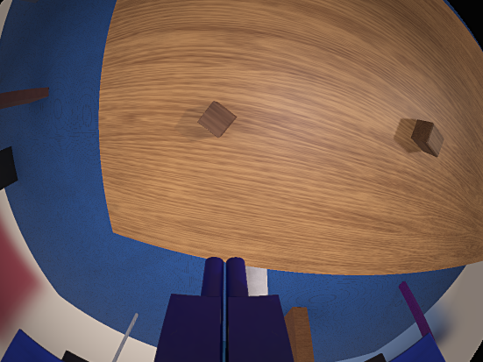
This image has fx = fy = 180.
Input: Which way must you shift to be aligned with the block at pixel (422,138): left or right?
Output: right
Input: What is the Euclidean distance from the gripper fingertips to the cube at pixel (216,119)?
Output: 0.127m
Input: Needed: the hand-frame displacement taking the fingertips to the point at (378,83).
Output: right 0.183m, up 0.144m, forward 0.100m
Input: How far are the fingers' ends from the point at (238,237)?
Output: 0.154m
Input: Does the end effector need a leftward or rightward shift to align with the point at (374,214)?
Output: right
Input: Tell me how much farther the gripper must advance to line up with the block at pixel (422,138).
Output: 0.071m
